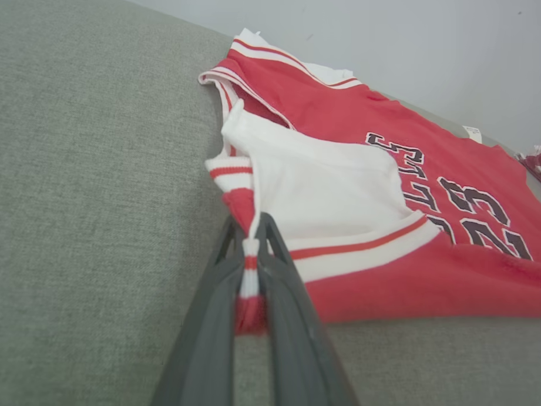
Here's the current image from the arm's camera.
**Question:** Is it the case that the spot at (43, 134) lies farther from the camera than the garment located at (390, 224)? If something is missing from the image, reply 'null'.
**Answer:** no

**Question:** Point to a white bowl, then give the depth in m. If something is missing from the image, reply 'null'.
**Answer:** null

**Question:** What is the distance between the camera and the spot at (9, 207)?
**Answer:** 0.108 m

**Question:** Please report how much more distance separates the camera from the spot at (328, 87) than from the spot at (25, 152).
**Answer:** 0.188 m

